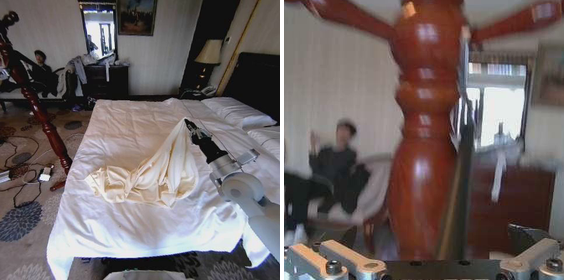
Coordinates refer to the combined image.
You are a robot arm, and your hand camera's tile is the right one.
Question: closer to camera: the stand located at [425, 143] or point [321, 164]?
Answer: the stand located at [425, 143]

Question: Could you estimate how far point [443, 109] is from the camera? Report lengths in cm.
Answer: approx. 34 cm

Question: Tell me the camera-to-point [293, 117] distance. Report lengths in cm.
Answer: approx. 368 cm

